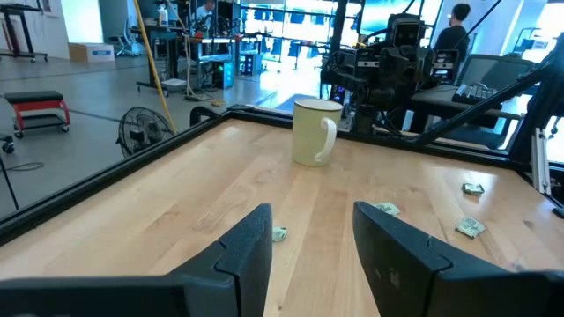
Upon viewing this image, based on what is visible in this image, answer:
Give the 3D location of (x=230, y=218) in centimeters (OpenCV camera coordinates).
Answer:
(-7.3, 7.8, 38.8)

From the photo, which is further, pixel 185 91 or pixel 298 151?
pixel 185 91

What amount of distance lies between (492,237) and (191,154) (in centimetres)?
52.5

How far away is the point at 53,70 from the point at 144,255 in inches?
256.48

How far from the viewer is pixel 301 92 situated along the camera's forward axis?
14.868 ft

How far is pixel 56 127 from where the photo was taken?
2996 mm

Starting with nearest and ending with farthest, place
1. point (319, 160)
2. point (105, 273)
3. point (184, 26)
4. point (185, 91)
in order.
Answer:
point (105, 273), point (319, 160), point (184, 26), point (185, 91)

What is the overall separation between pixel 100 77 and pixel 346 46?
5555 millimetres

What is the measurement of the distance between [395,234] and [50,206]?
1.380 ft

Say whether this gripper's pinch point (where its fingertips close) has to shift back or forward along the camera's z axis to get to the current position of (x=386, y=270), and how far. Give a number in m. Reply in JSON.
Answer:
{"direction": "back", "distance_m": 0.031}

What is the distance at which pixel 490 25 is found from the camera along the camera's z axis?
11.445 feet

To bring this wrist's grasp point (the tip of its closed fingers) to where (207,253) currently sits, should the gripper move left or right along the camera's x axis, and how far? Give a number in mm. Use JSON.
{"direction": "left", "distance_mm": 28}

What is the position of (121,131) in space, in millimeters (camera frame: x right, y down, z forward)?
(-1105, -204, 1920)

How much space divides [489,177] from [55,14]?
22.913 feet

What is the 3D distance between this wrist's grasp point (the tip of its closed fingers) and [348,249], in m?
0.269

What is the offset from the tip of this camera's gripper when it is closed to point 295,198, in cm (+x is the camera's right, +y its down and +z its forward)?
(0.8, 3.9, 34.5)

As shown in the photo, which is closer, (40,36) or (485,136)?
(485,136)

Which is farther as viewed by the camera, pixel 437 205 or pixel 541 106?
pixel 541 106

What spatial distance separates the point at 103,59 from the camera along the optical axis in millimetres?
5687

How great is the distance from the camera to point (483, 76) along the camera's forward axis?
2.378 metres

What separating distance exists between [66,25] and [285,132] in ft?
21.118

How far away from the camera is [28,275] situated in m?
0.272

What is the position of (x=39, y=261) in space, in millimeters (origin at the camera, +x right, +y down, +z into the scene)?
(-249, 102, 286)

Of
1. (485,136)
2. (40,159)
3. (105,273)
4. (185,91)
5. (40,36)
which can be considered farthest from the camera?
(40,36)

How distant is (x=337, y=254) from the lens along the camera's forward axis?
344 millimetres

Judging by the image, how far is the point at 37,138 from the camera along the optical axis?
2.686 m

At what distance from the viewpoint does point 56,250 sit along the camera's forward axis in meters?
0.303
